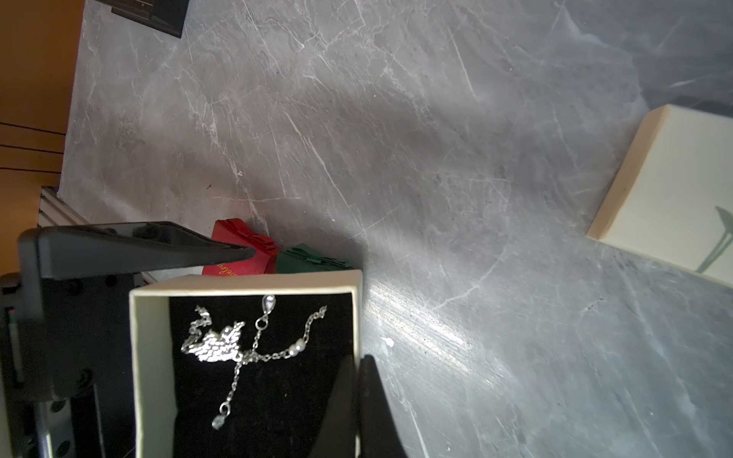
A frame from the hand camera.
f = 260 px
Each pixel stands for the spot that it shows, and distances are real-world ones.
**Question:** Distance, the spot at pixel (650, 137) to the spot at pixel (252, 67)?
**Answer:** about 36.2 centimeters

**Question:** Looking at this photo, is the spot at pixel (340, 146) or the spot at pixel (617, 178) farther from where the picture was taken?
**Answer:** the spot at pixel (340, 146)

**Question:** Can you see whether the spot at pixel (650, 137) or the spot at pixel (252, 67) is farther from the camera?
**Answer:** the spot at pixel (252, 67)

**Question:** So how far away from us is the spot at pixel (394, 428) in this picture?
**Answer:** about 6.4 centimeters

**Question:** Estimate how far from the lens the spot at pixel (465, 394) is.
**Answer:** about 23.5 centimeters

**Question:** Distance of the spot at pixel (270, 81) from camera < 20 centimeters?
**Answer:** no

